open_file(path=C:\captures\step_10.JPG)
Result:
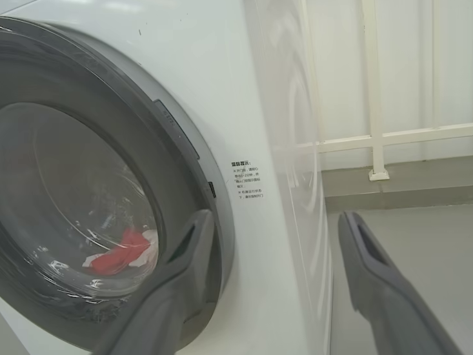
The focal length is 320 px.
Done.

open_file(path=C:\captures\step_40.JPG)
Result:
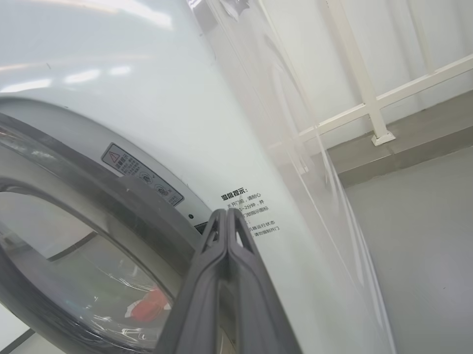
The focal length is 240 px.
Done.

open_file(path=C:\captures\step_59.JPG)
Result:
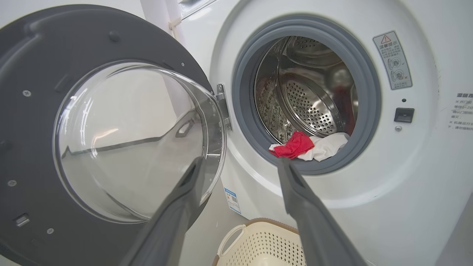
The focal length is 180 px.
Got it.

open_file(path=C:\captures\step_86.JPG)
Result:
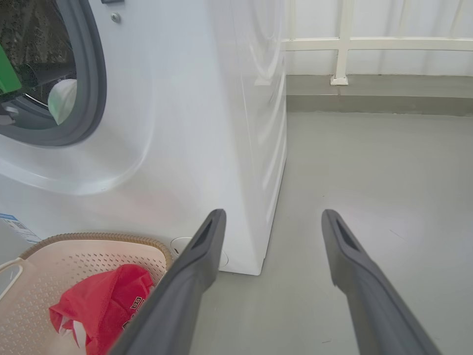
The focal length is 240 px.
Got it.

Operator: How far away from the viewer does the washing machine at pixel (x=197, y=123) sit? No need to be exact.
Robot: ~27 cm
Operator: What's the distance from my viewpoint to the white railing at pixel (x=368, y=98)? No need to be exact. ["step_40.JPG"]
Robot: ~101 cm
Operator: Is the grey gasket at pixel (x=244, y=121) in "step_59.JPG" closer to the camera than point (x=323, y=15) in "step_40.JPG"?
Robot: yep
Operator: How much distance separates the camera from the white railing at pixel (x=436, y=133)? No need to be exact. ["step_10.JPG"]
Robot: ~113 cm
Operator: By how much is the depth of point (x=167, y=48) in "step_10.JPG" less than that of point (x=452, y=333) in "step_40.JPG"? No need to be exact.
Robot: 10 cm
